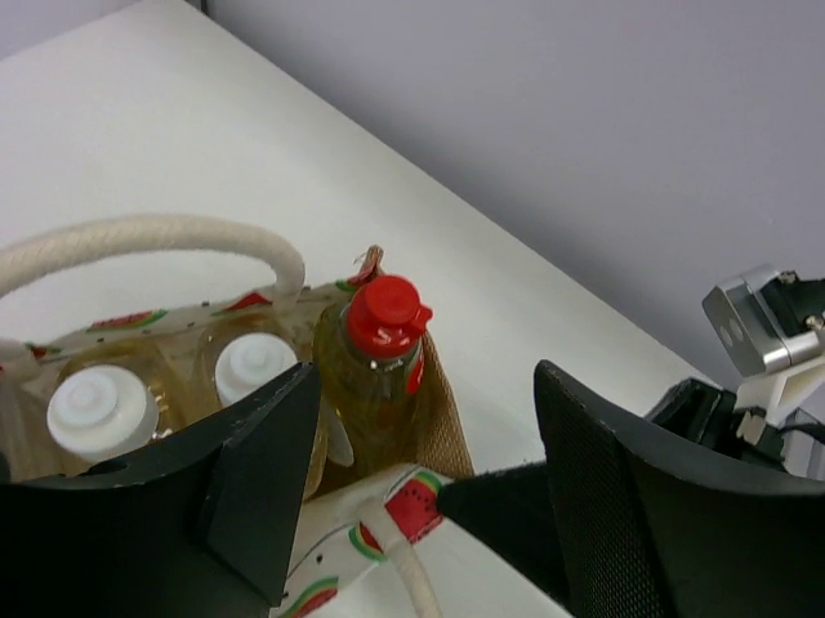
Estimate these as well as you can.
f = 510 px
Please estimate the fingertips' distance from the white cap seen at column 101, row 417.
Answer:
roughly 10.5 cm
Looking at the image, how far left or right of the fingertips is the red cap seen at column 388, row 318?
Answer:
1.2 cm left
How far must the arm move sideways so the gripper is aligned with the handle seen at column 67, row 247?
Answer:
7.9 cm left
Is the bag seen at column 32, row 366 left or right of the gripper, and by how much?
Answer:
15.2 cm left
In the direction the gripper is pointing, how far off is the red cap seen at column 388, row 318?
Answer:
roughly 3.4 cm
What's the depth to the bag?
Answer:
roughly 19.5 cm
